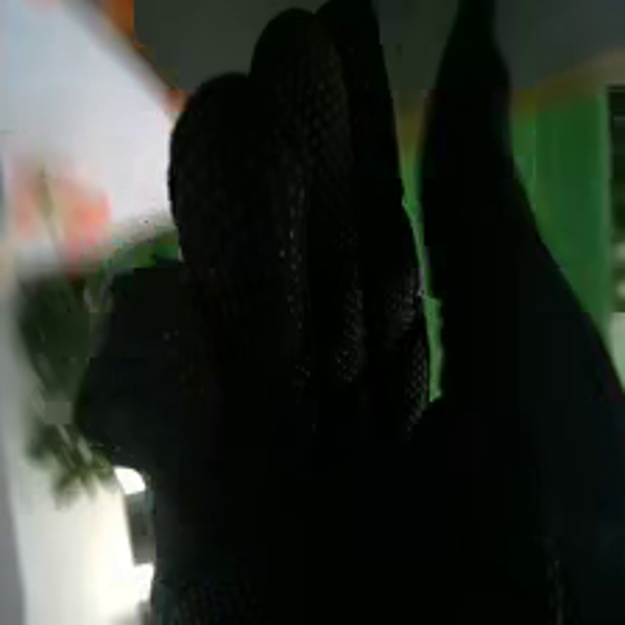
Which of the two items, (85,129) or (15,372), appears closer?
(85,129)

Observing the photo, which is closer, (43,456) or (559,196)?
(559,196)

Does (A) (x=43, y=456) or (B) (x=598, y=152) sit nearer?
(B) (x=598, y=152)

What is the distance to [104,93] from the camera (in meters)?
0.17

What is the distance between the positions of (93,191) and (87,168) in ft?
0.13

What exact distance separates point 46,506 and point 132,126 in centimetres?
339.1

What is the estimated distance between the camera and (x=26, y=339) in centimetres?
261.4

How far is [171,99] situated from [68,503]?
3551 mm

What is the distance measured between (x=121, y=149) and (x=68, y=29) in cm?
9.7

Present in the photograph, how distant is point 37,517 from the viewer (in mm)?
2559

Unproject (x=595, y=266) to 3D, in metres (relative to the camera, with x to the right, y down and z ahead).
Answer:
(1.057, -0.093, 1.179)

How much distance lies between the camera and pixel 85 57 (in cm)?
14.3

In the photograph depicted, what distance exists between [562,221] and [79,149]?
1479 millimetres

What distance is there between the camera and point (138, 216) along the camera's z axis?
35.0 centimetres

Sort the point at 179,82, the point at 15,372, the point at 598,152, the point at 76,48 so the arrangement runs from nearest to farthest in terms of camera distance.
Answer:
the point at 76,48
the point at 179,82
the point at 598,152
the point at 15,372

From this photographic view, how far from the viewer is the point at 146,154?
0.779 ft

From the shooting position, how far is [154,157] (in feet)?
0.80

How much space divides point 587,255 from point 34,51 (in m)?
1.56

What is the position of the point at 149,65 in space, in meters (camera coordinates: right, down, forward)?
(-0.085, -0.070, 0.159)

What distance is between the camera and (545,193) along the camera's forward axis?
47.10 inches

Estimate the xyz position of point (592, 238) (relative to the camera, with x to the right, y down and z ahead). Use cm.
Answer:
(104.7, -15.3, 118.0)

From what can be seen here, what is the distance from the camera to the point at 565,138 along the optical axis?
118.5cm

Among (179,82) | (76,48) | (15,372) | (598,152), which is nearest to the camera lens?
(76,48)
